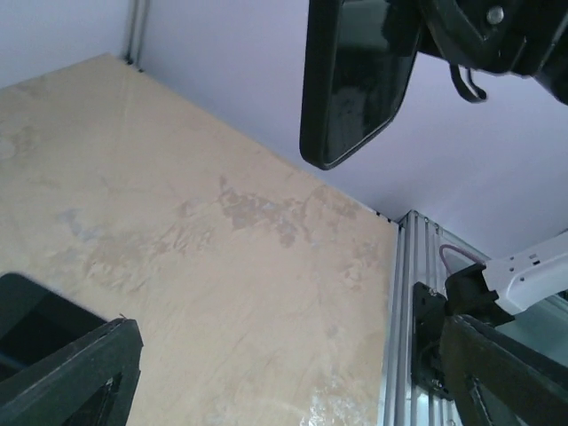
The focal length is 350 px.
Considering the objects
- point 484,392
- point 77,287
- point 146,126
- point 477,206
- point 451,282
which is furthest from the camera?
point 477,206

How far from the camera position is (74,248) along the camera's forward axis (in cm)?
41.2

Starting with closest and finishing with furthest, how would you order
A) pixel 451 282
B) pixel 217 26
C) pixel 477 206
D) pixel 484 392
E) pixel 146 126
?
pixel 484 392
pixel 451 282
pixel 146 126
pixel 217 26
pixel 477 206

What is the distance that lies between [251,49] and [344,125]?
628 millimetres

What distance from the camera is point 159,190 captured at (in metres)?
0.529

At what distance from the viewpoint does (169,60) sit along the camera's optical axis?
2.454ft

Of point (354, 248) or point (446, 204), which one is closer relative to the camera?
point (354, 248)

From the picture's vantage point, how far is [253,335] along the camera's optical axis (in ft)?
1.449

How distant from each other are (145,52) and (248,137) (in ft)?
0.984

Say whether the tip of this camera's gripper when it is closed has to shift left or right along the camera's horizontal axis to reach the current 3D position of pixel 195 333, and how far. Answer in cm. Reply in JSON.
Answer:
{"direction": "left", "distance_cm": 10.7}

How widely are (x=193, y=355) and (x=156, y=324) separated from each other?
0.181ft

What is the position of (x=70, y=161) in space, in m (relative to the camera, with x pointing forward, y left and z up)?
(0.492, 0.308, 0.076)

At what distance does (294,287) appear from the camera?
0.519 meters

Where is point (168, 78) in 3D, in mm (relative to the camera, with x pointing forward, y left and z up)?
(773, 263, 304)

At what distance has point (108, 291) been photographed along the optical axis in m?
0.398

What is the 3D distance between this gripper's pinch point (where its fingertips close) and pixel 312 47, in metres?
0.090

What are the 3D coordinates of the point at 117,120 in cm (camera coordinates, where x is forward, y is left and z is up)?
(58.9, 28.6, 16.0)

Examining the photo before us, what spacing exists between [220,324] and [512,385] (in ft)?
1.313

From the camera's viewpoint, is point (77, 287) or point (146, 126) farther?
point (146, 126)

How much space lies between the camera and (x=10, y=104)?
1.671 feet

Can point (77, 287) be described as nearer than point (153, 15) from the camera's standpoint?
Yes

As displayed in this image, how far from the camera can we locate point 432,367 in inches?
20.41

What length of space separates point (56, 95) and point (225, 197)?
0.324m

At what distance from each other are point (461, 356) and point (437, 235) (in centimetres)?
77.9

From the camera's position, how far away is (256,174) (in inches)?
25.88

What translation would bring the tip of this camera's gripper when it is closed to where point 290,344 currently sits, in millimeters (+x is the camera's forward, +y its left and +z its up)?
(360, -6, -138)

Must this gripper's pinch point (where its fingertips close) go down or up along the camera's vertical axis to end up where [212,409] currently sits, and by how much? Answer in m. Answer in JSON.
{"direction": "down", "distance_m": 0.173}
